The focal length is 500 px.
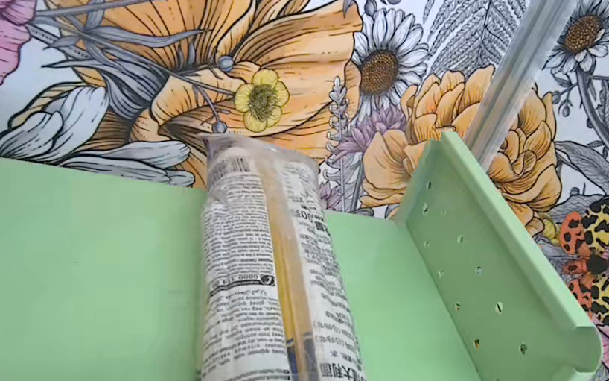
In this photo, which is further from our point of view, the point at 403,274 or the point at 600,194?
the point at 600,194

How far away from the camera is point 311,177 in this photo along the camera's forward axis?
1.122 ft

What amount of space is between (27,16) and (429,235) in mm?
341

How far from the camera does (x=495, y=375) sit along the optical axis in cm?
27.0

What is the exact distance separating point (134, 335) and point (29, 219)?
86 mm

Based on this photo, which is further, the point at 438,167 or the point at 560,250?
the point at 560,250

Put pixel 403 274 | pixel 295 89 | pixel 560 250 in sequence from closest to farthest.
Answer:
1. pixel 403 274
2. pixel 295 89
3. pixel 560 250

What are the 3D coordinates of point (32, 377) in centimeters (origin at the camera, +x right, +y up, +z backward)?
(-10.5, -7.2, -22.1)

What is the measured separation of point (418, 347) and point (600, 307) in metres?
0.426

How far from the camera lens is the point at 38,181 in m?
0.316

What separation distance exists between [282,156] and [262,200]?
0.171ft

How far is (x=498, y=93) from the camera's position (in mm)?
696

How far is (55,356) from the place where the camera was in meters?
0.232

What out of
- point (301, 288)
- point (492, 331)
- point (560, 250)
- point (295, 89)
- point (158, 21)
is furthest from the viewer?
point (560, 250)

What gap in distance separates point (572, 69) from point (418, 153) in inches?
9.09

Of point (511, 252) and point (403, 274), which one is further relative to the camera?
point (403, 274)

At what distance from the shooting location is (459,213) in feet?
1.070

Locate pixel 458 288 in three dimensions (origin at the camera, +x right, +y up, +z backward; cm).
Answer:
(10.3, -6.1, -31.9)

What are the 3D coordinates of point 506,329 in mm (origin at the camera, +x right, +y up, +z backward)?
(117, -74, -267)

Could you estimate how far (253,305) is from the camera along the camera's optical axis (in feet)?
0.778

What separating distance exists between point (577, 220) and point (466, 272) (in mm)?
392

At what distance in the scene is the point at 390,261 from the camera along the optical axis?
0.354 meters

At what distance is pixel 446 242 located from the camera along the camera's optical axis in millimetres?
339
